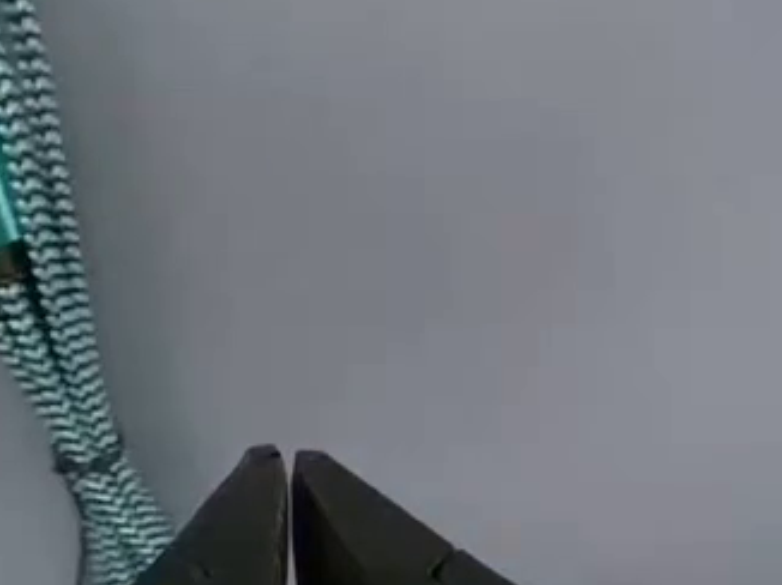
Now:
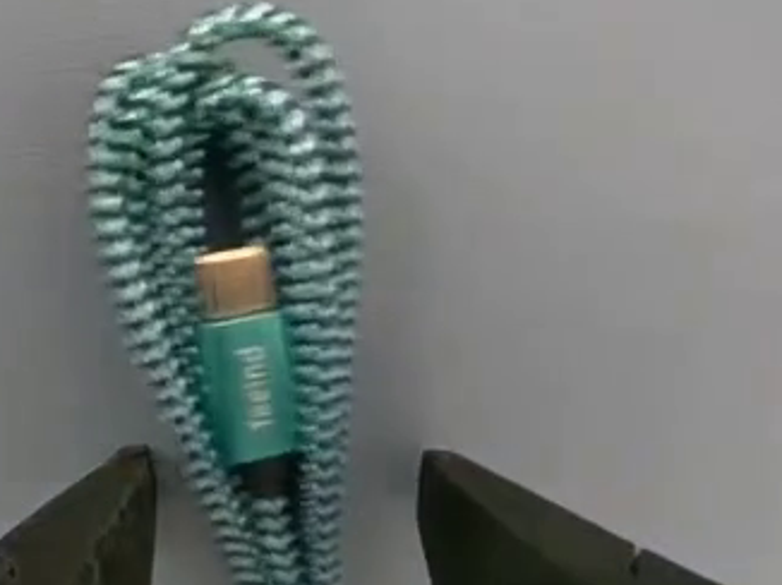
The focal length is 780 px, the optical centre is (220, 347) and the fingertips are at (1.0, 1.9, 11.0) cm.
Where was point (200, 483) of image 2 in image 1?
out of view
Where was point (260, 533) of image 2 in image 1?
[3, 318]
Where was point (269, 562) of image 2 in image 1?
[17, 343]
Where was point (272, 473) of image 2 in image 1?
out of view
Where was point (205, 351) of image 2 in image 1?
out of view
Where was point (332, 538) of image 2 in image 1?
[73, 316]
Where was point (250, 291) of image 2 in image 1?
out of view
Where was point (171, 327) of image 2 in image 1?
out of view
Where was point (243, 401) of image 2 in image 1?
out of view
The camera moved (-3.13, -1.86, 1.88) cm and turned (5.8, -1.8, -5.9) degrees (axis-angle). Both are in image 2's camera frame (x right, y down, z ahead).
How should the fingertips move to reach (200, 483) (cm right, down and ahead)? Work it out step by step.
Same point in image 1: out of view, so can't triangulate
Depth ≈ 10.0 cm
Right of the camera = (x − centre x) × depth / focal length = (200 − 220) × 10.0 / 780 = -0.3 cm
Down from the camera = (y − centre y) × depth / focal length = (483 − 347) × 10.0 / 780 = 1.7 cm
From the fingertips = (right, down, depth) − fingertips = (-0.3, 1.7, 10.0) − (1.0, 1.9, 11.0) = (-1.3, -0.2, -1.0) cm
Would the fingertips close on that exact spot? yes
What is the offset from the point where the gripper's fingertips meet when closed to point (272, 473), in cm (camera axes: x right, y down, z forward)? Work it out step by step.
Same point in image 1: out of view, so can't triangulate
Depth ≈ 9.9 cm
Right of the camera = (x − centre x) × depth / focal length = (272 − 220) × 9.9 / 780 = 0.7 cm
Down from the camera = (y − centre y) × depth / focal length = (473 − 347) × 9.9 / 780 = 1.6 cm
From the fingertips = (right, down, depth) − fingertips = (0.7, 1.6, 9.9) − (1.0, 1.9, 11.0) = (-0.3, -0.3, -1.1) cm
Would the fingertips close on that exact spot? yes
